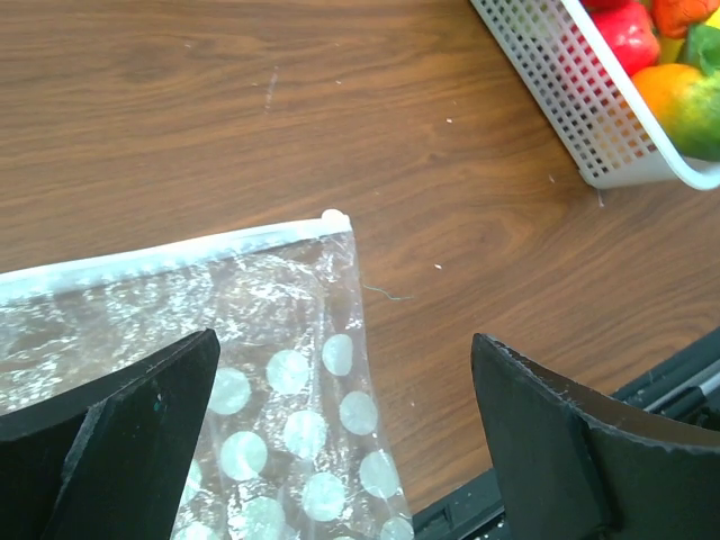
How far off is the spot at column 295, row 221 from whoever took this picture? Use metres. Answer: about 0.326 metres
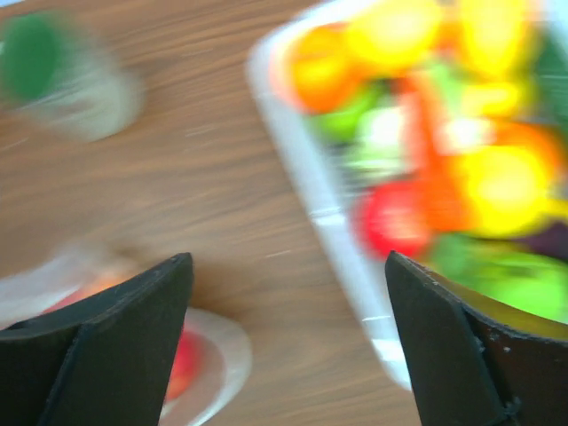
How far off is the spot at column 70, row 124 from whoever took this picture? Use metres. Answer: about 0.389 metres
